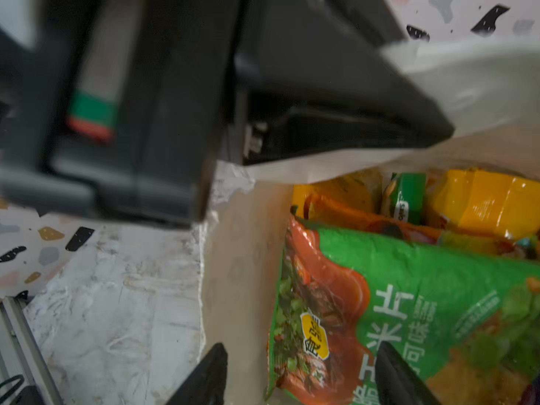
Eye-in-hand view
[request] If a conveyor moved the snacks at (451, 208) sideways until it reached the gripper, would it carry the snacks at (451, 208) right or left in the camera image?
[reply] Left
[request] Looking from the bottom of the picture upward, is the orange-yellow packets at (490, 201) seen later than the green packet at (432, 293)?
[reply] Yes
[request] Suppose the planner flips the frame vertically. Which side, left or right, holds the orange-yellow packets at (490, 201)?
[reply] Right
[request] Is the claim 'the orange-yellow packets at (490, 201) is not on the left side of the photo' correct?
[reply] Yes
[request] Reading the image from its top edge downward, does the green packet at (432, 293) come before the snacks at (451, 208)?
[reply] No
